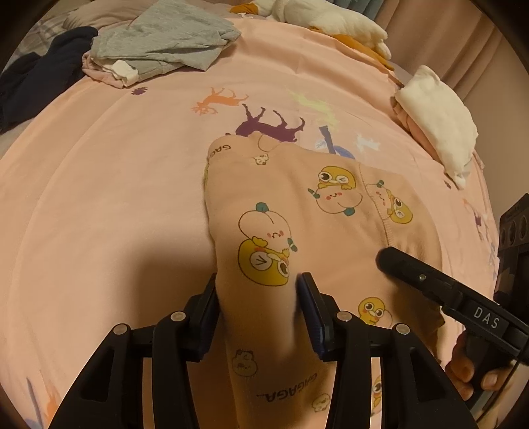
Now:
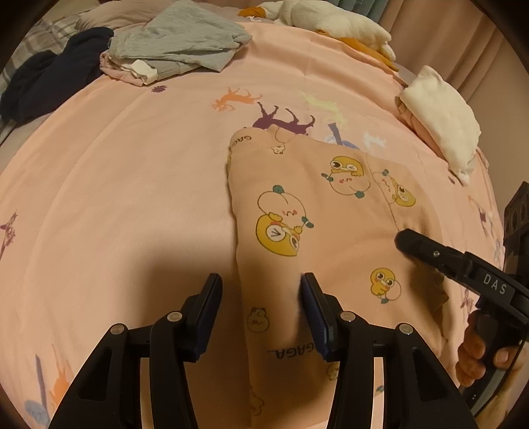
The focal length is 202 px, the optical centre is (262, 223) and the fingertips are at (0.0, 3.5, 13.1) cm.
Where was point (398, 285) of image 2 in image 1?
[389, 315]
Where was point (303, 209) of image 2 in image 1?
[288, 230]
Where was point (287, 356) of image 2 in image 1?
[278, 398]
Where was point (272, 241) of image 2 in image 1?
[257, 270]
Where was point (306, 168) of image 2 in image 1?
[292, 180]
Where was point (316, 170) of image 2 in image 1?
[303, 184]
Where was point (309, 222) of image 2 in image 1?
[294, 245]
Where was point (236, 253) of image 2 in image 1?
[215, 284]
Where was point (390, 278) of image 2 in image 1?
[380, 308]
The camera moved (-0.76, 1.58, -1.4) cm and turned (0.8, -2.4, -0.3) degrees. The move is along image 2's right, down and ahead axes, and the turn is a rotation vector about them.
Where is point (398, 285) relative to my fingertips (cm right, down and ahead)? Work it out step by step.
In image 1: (389, 315)
Lens distortion: too large to triangulate
Estimated depth ≈ 11.5 cm
Right of the camera ≈ 9.7 cm
Down from the camera ≈ 4.4 cm
From the fingertips = (right, down, depth) - fingertips = (9.7, 4.4, 11.5) - (0.0, 3.5, 13.1) = (9.7, 0.9, -1.6) cm
Is that point where the fingertips would close? no
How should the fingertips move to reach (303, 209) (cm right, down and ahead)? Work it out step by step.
In image 1: (288, 230)
Lens distortion: small
With the camera's turn undone = (288, 230) rotated by (-0.8, 2.4, 0.3) degrees = (297, 233)
Disparity in y = 233 - 209 = 24 px
Pixels from centre = 233 - 223 = 10 px
Depth = (focal length · move down - pixels from centre · move ahead) / disparity = (202 · 1.58 - 10 · (-1.4)) / 24 = (319.16 - (-14)) / 24 = 333.16 / 24 = 13.9 cm
Right of the camera = (x - centre x) · depth / focal length = (303 - 262) · 13.9 / 202 = 2.8 cm
Down from the camera = (y - centre y) · depth / focal length = (209 - 223) · 13.9 / 202 = -1.0 cm
From the fingertips = (right, down, depth) - fingertips = (2.8, -1.0, 13.9) - (0.0, 3.5, 13.1) = (2.8, -4.5, 0.8) cm
Is that point where the fingertips would close? no
